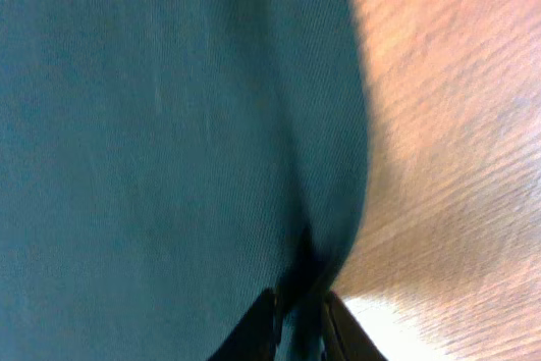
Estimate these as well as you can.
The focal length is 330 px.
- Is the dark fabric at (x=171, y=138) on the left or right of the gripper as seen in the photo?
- Left.
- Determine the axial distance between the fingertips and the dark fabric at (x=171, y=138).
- 2.9 cm.
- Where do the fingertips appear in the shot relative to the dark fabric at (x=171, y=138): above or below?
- Below.
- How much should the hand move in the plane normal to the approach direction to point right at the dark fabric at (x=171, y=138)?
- Left 4.0 cm, up 4.0 cm.
